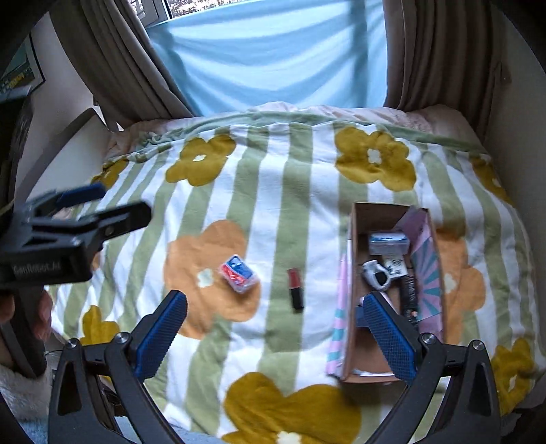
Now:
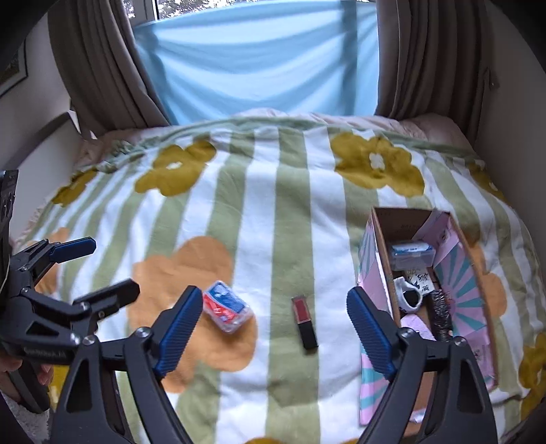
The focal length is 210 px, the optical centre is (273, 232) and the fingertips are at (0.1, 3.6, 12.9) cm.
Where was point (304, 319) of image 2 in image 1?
[295, 285]
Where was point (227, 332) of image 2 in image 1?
[238, 292]
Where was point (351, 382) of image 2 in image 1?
[326, 340]
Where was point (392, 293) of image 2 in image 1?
[354, 273]
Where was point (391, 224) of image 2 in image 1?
[371, 217]
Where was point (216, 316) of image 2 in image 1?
[231, 280]
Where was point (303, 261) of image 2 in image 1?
[299, 241]
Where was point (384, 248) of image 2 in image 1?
[356, 237]
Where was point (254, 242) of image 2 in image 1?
[263, 225]
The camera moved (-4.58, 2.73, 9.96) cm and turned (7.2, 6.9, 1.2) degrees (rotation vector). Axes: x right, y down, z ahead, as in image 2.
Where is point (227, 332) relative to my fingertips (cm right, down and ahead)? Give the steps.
Same point in image 1: (238, 292)
Lens distortion: too large to triangulate
Estimated depth: about 26.1 cm
Right of the camera: about -6.4 cm
Down from the camera: about 13.8 cm
From the fingertips = (right, down, depth) - fingertips = (-6.4, 13.8, 26.1) - (0.1, 3.6, 12.9) = (-6.5, 10.2, 13.2) cm
Is that point where the fingertips would close? no
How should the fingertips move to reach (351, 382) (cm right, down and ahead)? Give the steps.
Same point in image 1: (326, 340)
Lens distortion: too large to triangulate
Estimated depth: about 21.7 cm
Right of the camera: about 10.7 cm
Down from the camera: about 20.5 cm
From the fingertips = (right, down, depth) - fingertips = (10.7, 20.5, 21.7) - (0.1, 3.6, 12.9) = (10.6, 16.9, 8.8) cm
Is that point where the fingertips would close? no
